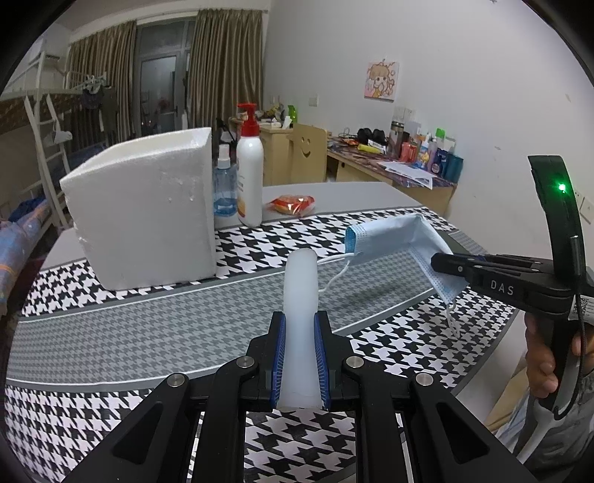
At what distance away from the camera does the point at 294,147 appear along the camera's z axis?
1262 millimetres

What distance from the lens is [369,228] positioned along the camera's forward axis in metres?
0.187

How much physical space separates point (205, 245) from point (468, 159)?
1259 mm

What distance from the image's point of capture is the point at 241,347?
20.2cm

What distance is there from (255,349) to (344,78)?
207.4 cm

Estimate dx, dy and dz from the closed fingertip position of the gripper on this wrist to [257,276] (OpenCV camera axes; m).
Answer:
(-0.051, -0.012, 0.151)

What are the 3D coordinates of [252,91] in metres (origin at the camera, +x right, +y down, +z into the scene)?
(-0.738, -2.645, 2.865)

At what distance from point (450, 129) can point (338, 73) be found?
117.9 cm

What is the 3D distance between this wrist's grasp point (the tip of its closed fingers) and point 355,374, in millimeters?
66

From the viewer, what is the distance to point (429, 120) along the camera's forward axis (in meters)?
0.979

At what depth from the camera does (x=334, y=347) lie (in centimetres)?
8.4

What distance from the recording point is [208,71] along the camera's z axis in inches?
93.10

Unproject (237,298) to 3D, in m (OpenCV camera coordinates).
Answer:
(-0.069, 0.046, 0.251)

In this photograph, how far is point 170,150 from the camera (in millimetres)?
164

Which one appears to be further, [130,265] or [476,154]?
[476,154]

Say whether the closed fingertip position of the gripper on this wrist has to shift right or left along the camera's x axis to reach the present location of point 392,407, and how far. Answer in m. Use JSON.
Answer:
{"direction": "right", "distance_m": 0.027}

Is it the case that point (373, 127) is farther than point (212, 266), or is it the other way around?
point (373, 127)

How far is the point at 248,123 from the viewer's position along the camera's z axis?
0.947ft

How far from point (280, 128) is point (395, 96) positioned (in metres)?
0.958

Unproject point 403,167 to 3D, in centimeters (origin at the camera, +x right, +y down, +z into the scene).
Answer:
(48.6, -42.3, 92.6)

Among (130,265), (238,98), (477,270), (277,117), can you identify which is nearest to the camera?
(477,270)

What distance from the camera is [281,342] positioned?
93 millimetres

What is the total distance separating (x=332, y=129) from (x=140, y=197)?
199.7 cm

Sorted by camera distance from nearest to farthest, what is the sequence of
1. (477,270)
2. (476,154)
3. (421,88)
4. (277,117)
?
1. (477,270)
2. (476,154)
3. (421,88)
4. (277,117)

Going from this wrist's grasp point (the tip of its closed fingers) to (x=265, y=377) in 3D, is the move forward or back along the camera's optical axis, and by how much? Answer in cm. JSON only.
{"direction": "back", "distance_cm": 6.1}

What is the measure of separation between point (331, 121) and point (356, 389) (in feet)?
6.997

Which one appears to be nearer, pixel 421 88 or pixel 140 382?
pixel 140 382
